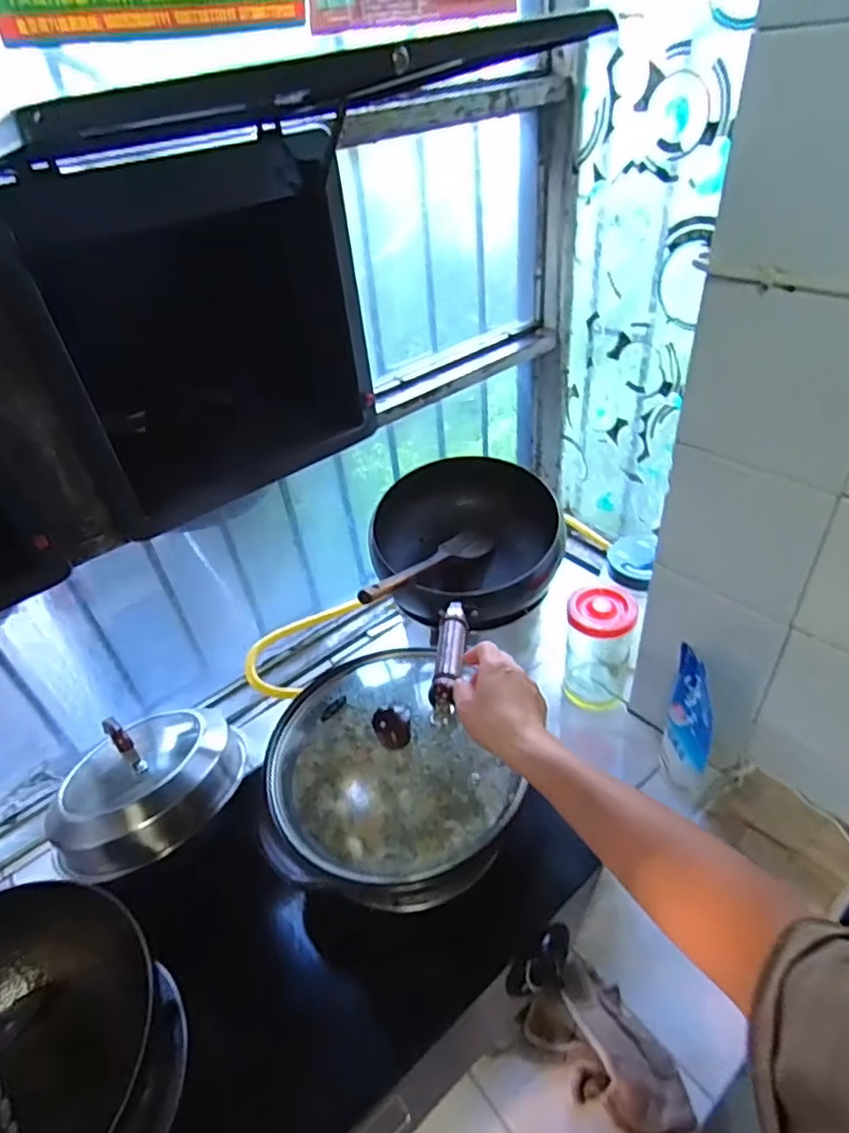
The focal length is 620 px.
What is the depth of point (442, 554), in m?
0.80
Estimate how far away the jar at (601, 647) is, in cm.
83.9
